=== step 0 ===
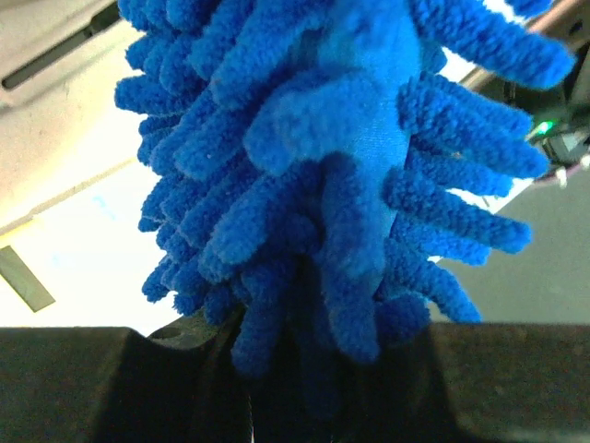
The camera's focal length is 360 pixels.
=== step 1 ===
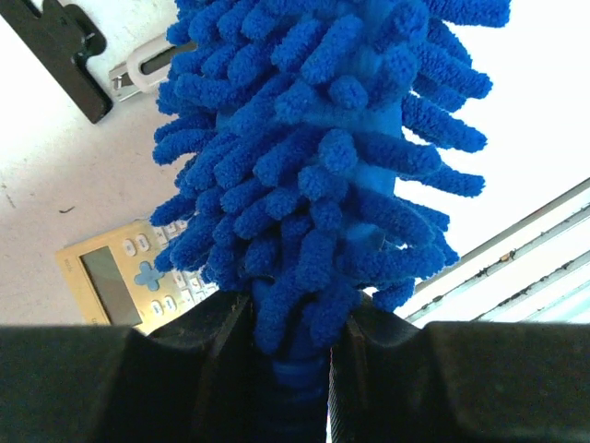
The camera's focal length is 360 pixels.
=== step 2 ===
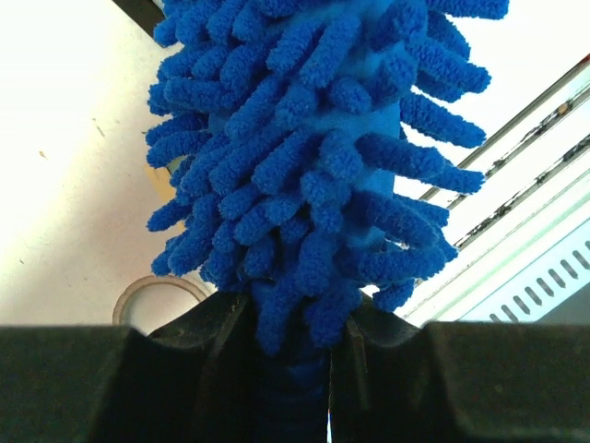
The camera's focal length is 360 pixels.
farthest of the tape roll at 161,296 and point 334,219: The tape roll at 161,296.
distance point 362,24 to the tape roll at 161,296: 28cm.
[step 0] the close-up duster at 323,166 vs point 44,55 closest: The close-up duster at 323,166.
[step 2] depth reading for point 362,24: 9cm.
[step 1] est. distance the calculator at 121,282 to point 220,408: 22cm.
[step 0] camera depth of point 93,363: 3cm.
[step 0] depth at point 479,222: 7cm.
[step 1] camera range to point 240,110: 9cm.
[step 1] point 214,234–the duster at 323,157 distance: 4cm.
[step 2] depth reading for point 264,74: 9cm.
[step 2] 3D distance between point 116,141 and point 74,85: 6cm.
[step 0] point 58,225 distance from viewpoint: 30cm.
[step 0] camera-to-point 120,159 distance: 30cm.
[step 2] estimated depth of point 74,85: 29cm.
